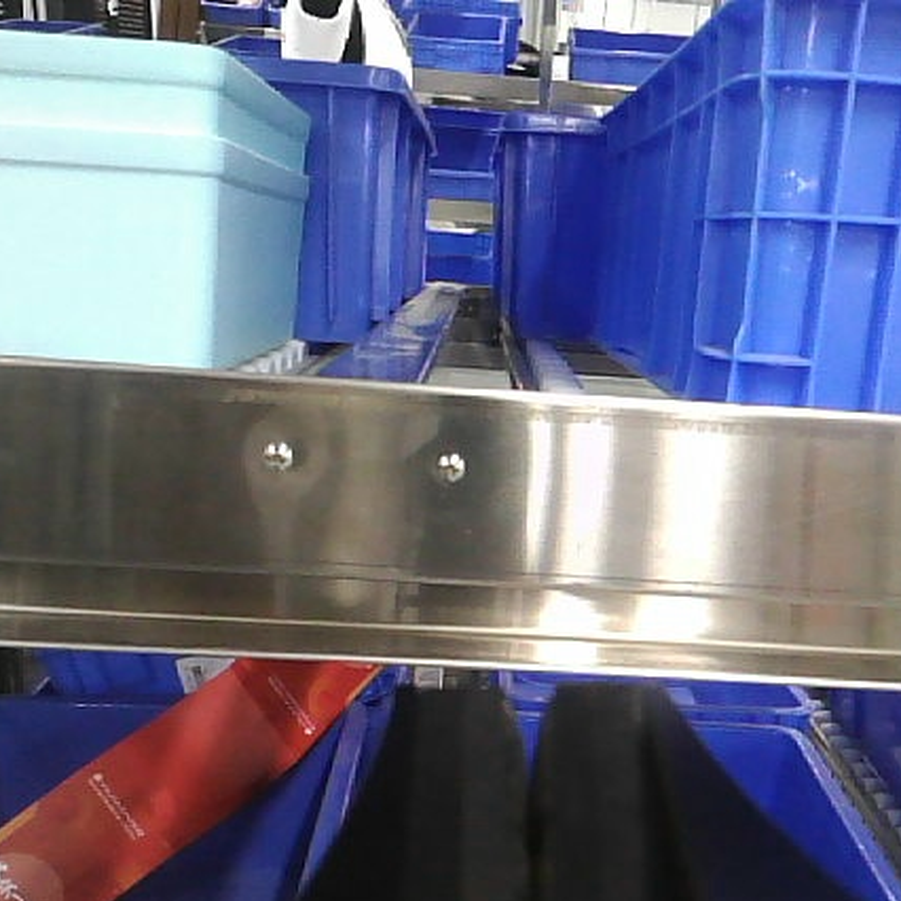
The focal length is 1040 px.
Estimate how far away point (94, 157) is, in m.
0.374
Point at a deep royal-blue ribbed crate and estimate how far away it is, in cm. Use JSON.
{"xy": [895, 206], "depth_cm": 36.2}
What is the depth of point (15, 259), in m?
0.383
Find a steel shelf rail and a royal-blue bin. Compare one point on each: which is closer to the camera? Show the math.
Steel shelf rail: pixel (37, 502), depth ≈ 32.5 cm
Royal-blue bin: pixel (369, 146), depth ≈ 61.3 cm
Compare the depths: 32.5 < 61.3
Closer: steel shelf rail
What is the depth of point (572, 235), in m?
0.852
